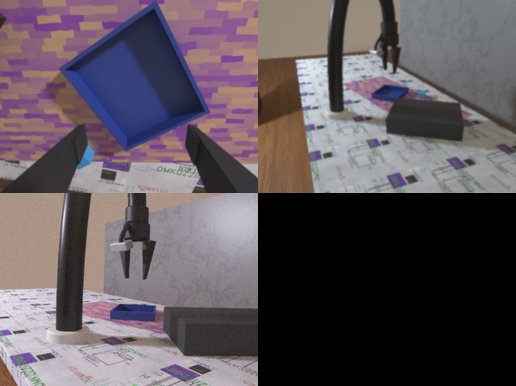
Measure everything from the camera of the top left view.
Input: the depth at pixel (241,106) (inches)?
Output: 8.8
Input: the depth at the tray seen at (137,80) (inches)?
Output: 8.3
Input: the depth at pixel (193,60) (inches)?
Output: 7.9
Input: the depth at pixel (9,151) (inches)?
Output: 10.9
